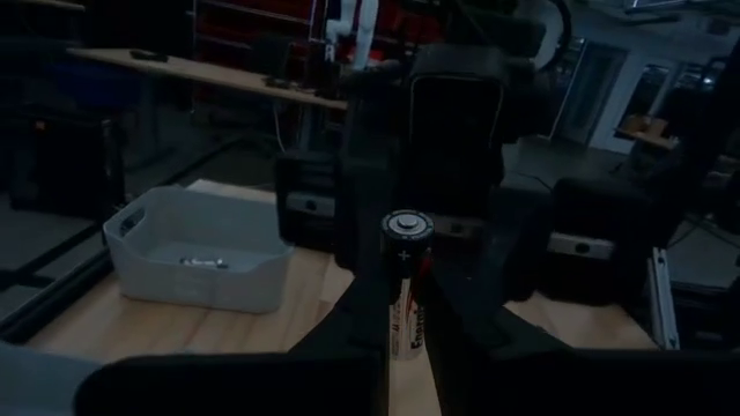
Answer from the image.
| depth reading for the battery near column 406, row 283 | 0.10 metres |
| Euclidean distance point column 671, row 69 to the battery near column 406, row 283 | 5.66 metres |
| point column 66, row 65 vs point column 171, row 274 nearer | point column 171, row 274 |
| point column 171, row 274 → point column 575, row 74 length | 5.37 metres |
